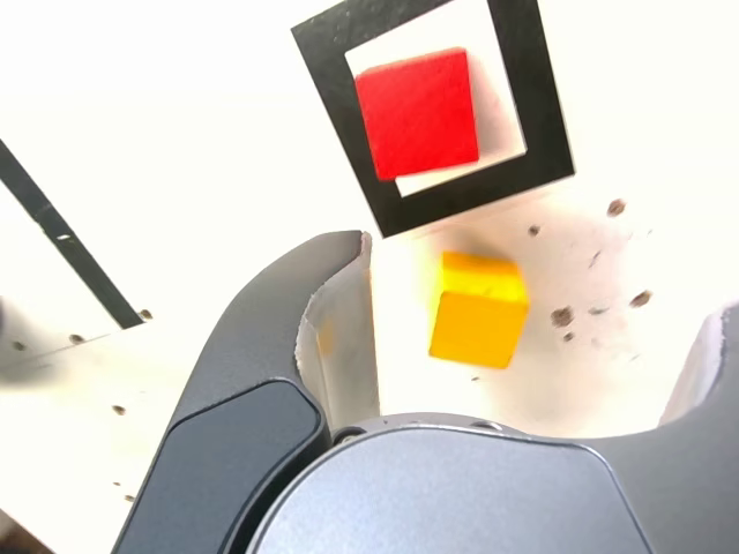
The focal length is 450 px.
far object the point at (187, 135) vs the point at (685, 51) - the point at (187, 135)
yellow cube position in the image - (476, 308)
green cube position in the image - not in the image
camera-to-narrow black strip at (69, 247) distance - 0.27 m
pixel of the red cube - (418, 113)
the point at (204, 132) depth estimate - 0.22 m
